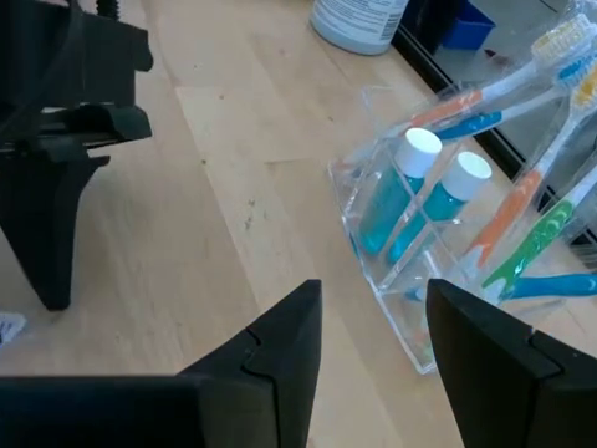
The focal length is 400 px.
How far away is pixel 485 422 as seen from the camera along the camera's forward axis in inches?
2.76

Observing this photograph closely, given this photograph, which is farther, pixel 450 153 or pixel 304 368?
pixel 450 153

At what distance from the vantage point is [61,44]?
0.142 metres

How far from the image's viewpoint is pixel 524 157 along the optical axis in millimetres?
398

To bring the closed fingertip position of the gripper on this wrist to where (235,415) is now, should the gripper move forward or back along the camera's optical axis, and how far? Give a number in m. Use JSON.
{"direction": "back", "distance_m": 0.065}

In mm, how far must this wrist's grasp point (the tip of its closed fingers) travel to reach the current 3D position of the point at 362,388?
139

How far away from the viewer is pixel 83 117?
8.46 inches

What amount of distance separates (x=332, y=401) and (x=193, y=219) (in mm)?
141

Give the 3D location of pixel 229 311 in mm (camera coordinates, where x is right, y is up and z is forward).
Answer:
(-39, -50, 234)

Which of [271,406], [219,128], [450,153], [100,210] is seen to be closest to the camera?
[271,406]

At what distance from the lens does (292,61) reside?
0.428 m

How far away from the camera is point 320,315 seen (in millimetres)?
92

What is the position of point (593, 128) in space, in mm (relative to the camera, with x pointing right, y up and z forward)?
(143, 46, 180)

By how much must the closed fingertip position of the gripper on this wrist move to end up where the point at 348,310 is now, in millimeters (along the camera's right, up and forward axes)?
(12, -36, 146)

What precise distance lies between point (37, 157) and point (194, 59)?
227mm

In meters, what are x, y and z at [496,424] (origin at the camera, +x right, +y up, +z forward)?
(0.034, -0.035, 0.066)

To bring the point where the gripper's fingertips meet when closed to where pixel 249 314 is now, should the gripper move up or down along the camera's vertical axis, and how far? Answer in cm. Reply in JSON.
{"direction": "down", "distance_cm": 3.3}

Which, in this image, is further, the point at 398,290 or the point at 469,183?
the point at 398,290

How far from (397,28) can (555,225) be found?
0.421m

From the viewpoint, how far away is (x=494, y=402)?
6.7cm

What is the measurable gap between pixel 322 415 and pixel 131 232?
0.504ft

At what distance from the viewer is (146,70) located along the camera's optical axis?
0.180 metres

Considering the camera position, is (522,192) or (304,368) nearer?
(304,368)

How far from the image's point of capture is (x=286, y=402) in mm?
65

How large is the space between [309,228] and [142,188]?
11.4 cm

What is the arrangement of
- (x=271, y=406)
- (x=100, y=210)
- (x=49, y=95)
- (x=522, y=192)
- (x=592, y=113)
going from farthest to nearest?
(x=100, y=210) > (x=522, y=192) > (x=592, y=113) > (x=49, y=95) > (x=271, y=406)

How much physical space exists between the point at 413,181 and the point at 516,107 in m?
0.079
